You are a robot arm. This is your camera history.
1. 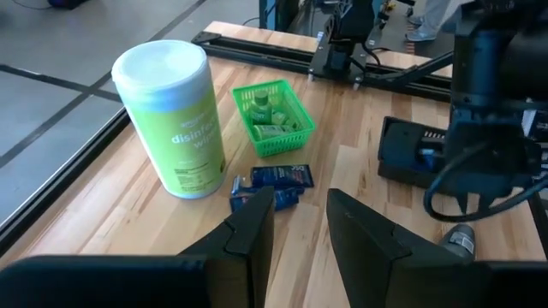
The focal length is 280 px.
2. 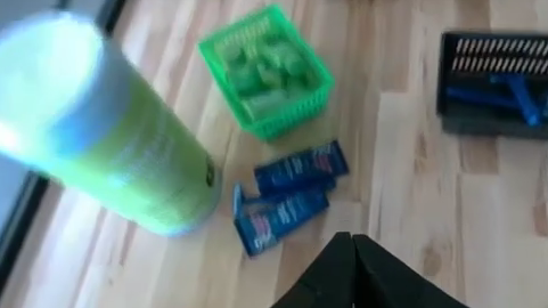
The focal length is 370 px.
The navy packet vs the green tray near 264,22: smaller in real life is the navy packet.
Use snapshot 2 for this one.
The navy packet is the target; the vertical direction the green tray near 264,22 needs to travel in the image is down.
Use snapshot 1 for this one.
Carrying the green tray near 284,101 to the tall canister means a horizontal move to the left in the frame.
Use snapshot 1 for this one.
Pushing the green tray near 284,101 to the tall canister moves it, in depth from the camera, closer
